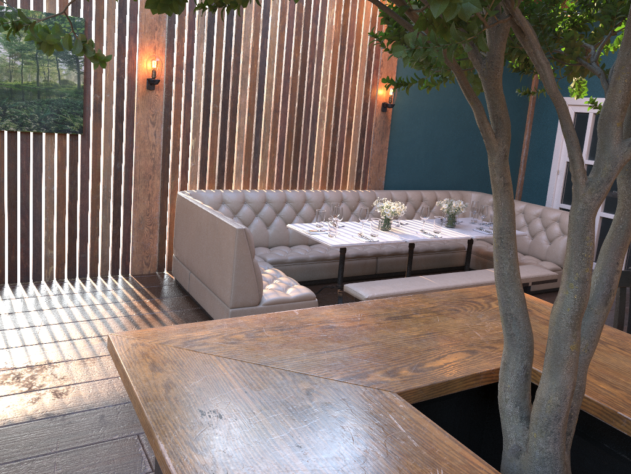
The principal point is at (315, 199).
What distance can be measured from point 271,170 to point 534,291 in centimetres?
309

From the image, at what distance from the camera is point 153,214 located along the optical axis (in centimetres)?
534

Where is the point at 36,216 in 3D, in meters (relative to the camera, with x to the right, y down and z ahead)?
(-2.47, 0.14, 4.82)

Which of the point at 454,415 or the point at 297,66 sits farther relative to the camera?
the point at 297,66

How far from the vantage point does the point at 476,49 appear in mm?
1343

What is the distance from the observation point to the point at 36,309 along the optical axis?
4311 millimetres

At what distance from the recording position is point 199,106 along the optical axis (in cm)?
539

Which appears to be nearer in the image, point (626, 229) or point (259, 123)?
point (626, 229)

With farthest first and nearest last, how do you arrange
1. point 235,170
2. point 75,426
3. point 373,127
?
point 373,127, point 235,170, point 75,426

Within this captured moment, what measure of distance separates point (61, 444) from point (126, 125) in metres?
3.08

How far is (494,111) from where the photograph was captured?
4.43ft

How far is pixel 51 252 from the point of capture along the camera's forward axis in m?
4.94

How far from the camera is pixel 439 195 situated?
6960mm

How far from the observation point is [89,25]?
4.76 meters

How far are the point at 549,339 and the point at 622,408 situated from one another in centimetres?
45

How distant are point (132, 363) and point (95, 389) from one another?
200 cm

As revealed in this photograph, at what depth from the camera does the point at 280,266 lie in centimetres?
526

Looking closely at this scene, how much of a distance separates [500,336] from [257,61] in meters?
4.32

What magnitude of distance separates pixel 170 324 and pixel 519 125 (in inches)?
228

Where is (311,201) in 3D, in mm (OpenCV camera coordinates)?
(-44, 15, 5977)

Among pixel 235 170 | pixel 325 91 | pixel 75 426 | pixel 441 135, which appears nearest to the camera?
pixel 75 426

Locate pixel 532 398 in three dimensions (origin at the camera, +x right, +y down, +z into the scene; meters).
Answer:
(0.88, 0.80, 2.20)

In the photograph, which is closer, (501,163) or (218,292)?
(501,163)
